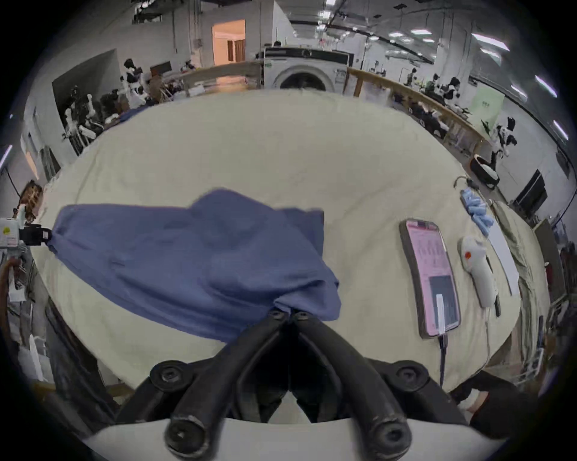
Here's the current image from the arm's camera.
<question>Pick the nearer of the point at (380, 175) and the point at (391, 277).</question>
<answer>The point at (391, 277).</answer>
<question>Which one's further back, the point at (367, 170) or the point at (316, 130)?</question>
<answer>The point at (316, 130).</answer>
<question>How far is the point at (153, 212) from me, looking through this camera?</question>
<answer>241 mm.</answer>
<question>If you stretched a string from the point at (153, 212) straight to the point at (402, 291), how long would it be?</question>
<answer>393 mm.</answer>
<question>Give me the depth of the point at (402, 291).</question>
<answer>162 mm.</answer>
